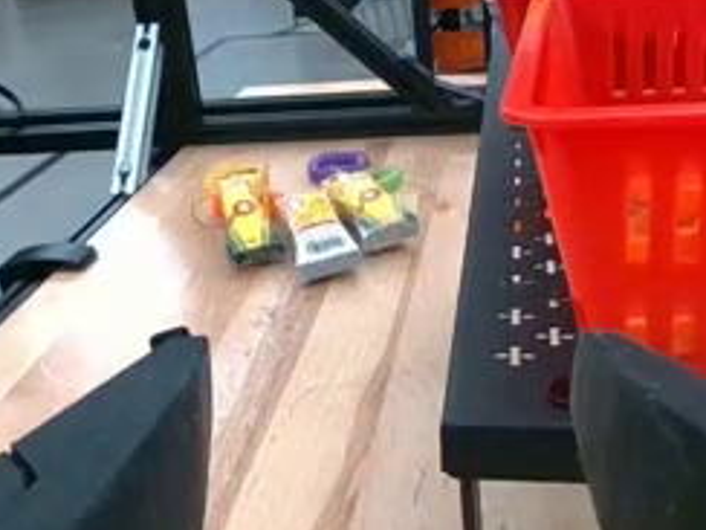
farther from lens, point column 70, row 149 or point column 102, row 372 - point column 70, row 149
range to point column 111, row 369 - 49.6 cm
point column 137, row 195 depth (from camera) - 73.3 cm
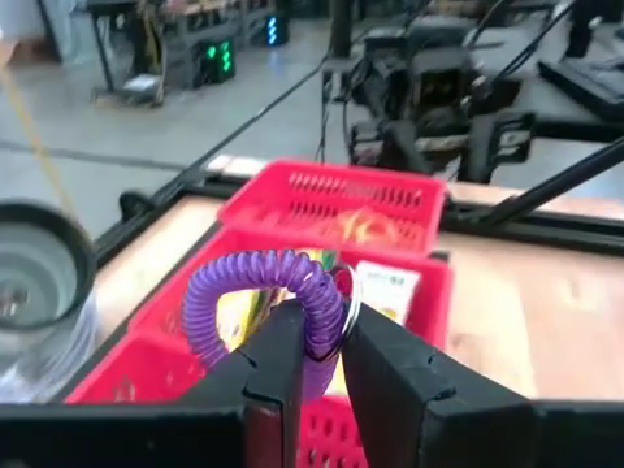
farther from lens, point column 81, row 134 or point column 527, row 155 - point column 81, row 134
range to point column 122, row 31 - 458.4 cm
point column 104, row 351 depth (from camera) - 25.5 cm
